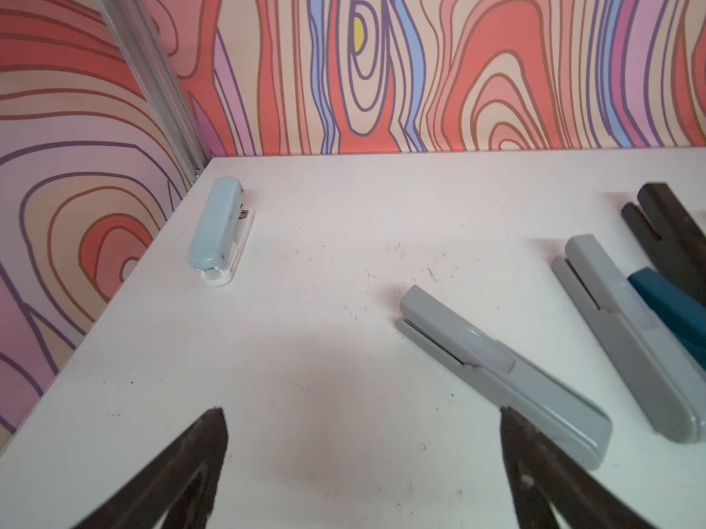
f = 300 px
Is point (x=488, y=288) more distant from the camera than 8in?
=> Yes
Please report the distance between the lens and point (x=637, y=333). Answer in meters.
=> It's roughly 0.192m from the lens.
